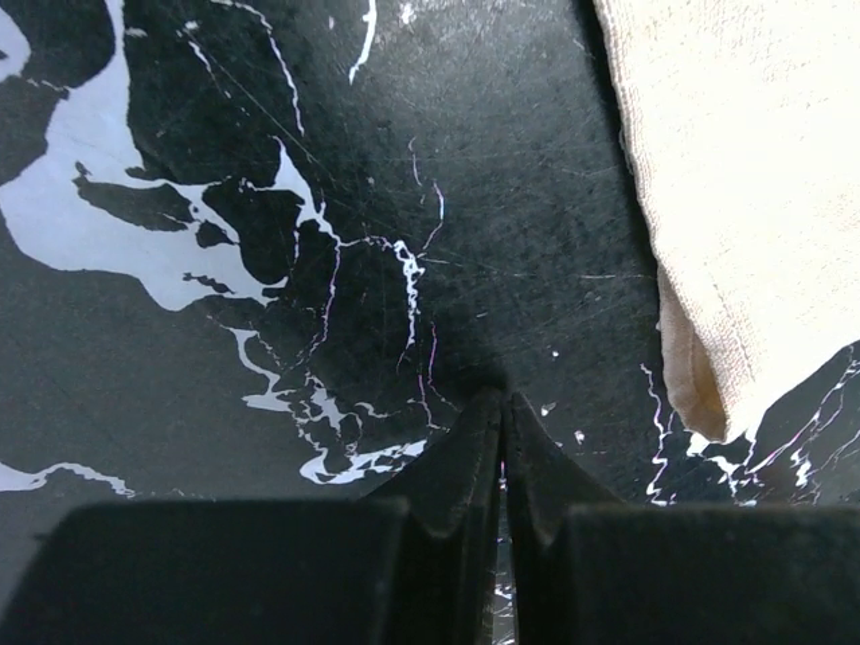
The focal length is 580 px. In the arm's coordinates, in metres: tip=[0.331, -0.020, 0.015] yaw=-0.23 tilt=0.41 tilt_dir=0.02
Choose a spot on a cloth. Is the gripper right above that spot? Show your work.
Cloth: pixel (857, 131)
Where the gripper would land: (498, 394)
Offset right in the picture: about 0.087 m
Offset up in the picture: about 0.057 m
Picture right, in the arm's axes = (cos(yaw), sin(yaw)) = (cos(-0.23), sin(-0.23)) = (0.974, -0.228)
Picture up, in the arm's axes = (-sin(yaw), cos(yaw)) = (0.228, 0.974)
Move = offset right * picture right + offset up * picture up = 0.087 * (0.974, -0.228) + 0.057 * (0.228, 0.974) = (0.098, 0.036) m
Goal = tip + move = (0.331, -0.020) + (0.098, 0.036) = (0.429, 0.016) m
Length of the move = sqrt(0.098^2 + 0.036^2) = 0.104 m
Lined up (within 0.02 m)? 0.104 >= 0.02, so no
